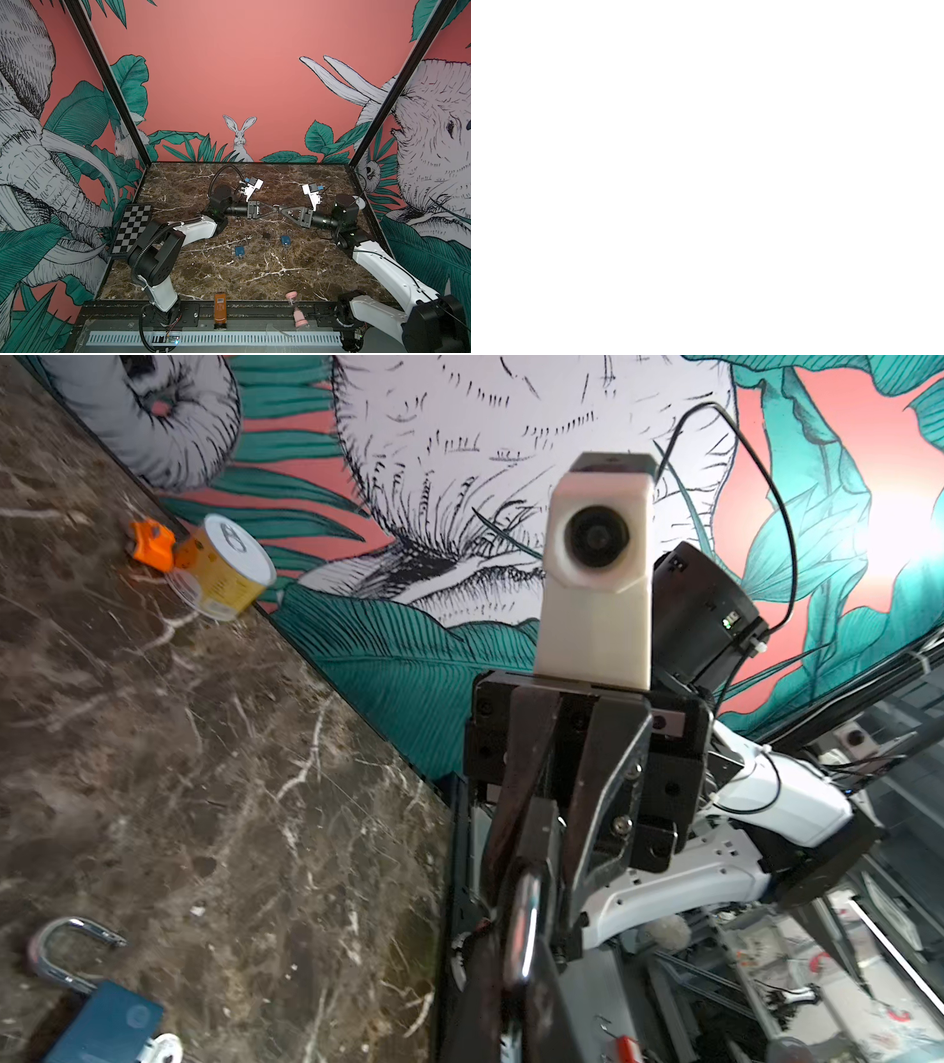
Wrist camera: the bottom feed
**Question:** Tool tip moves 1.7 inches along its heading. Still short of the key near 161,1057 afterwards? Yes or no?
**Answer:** yes

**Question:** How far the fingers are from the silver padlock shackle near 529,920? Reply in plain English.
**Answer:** The gap from the gripper tips to the silver padlock shackle near 529,920 is around 0.5 inches.

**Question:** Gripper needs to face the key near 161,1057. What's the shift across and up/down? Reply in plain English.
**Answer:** Lining up the fingers on the key near 161,1057 means moving them 7.1 inches left and 6.5 inches down.

